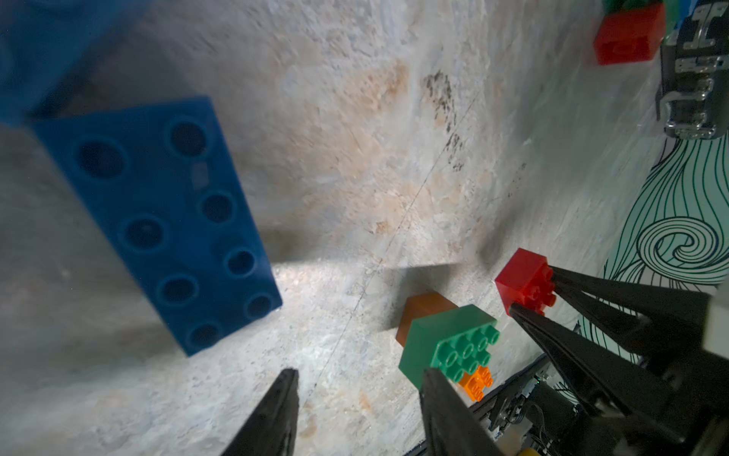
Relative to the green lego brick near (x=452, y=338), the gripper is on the left.
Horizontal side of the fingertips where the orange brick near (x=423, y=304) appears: right
